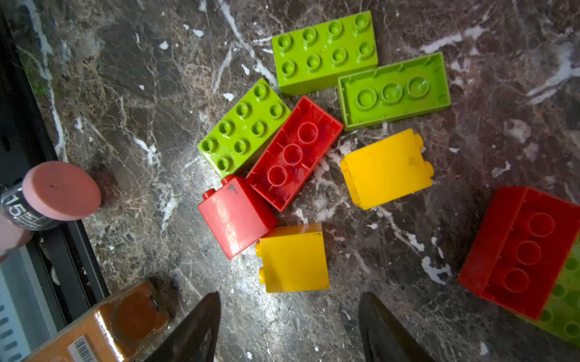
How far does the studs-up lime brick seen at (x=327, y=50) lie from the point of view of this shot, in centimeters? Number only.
12.9
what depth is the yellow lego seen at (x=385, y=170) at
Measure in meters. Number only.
0.114
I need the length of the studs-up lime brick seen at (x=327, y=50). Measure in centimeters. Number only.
6.2
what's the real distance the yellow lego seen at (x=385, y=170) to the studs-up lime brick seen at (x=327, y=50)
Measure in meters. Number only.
0.079
